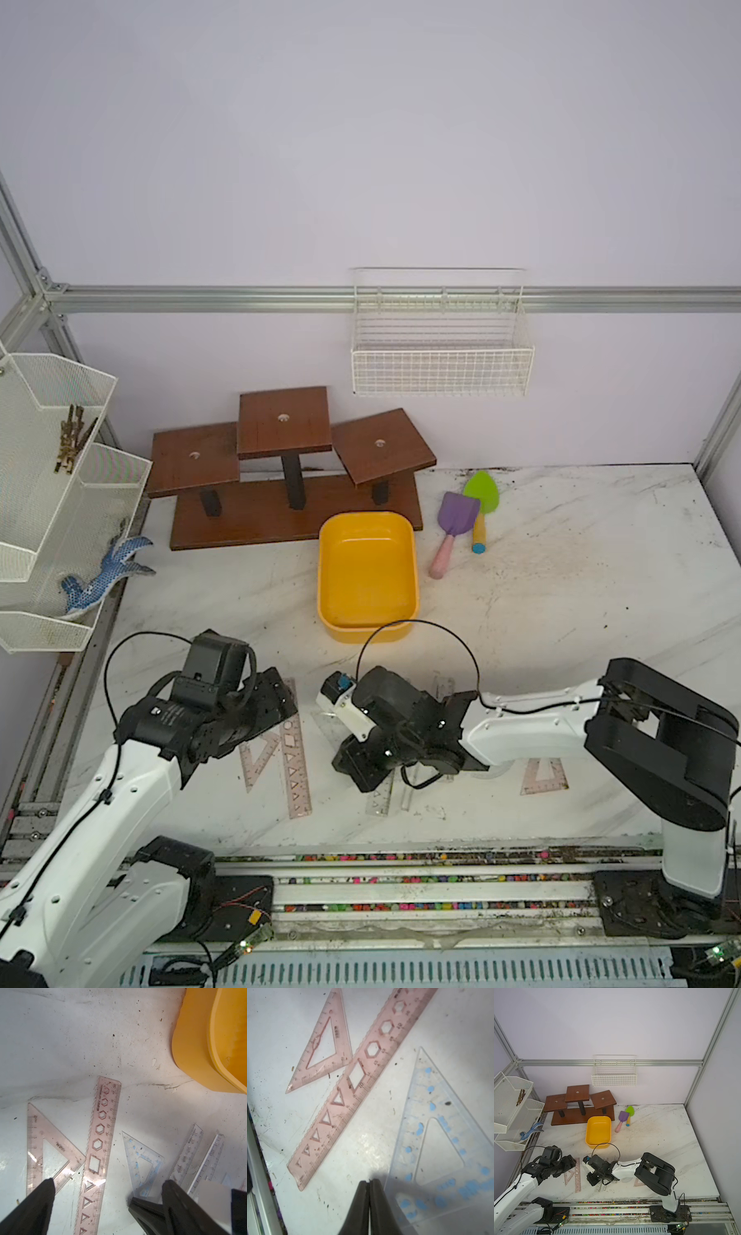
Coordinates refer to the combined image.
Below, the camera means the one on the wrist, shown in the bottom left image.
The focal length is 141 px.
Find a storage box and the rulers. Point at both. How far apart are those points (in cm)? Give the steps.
Storage box: pixel (191, 1049), depth ≈ 17.0 cm
Rulers: pixel (101, 1136), depth ≈ 17.3 cm
Gap in the image plane ≈ 14.8 cm
Depth gap = 17.3 - 17.0 = 0.3 cm
Straight-line distance = sqrt(gap in the image plane^2 + depth gap^2) = sqrt(14.8^2 + 0.3^2) = 14.8 cm
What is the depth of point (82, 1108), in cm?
16.2
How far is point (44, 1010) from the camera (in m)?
0.139
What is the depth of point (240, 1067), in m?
0.239
